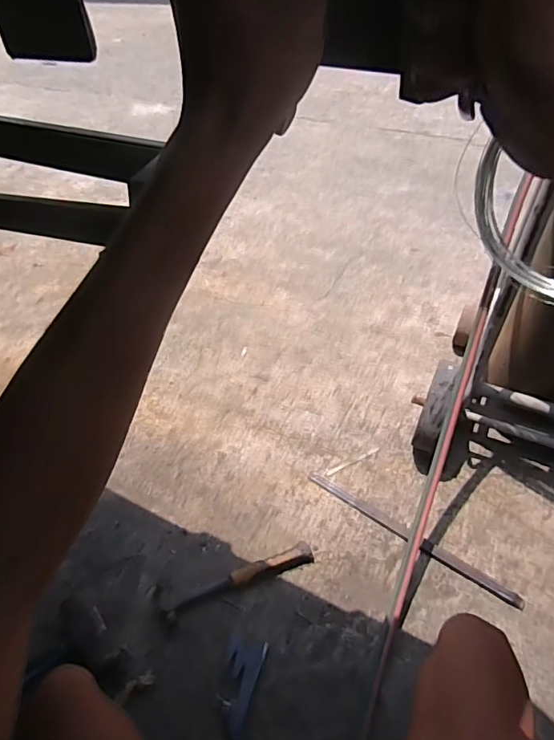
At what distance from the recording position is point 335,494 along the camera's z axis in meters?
1.170

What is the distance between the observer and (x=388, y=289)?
181.0 cm

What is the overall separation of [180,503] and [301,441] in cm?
35.0

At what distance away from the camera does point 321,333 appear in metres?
1.626

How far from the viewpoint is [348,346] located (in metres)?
1.578

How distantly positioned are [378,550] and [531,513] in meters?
0.387

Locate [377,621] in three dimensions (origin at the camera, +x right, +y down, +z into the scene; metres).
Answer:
(0.198, 0.497, 0.956)

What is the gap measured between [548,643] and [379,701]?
35.7cm

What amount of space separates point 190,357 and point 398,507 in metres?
0.757

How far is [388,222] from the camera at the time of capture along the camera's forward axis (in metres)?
2.219

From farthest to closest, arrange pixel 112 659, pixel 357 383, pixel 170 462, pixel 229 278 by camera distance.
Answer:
pixel 229 278
pixel 357 383
pixel 170 462
pixel 112 659

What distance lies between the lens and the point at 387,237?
2.116 metres

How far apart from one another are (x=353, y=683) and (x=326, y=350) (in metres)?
0.932

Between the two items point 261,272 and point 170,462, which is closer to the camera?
point 170,462

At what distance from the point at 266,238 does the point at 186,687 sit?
64.49 inches

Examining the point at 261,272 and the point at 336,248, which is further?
the point at 336,248

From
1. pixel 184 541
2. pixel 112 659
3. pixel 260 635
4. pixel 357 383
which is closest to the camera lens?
pixel 112 659

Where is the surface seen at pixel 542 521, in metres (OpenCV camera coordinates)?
(0.612, 0.350, 1.140)

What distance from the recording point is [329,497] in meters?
1.164

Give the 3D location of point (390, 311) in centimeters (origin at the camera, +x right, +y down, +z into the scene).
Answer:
(39.2, -20.2, 172.1)

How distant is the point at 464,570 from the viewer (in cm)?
103.4

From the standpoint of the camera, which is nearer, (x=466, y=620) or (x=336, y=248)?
(x=466, y=620)

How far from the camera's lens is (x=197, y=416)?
1.349m
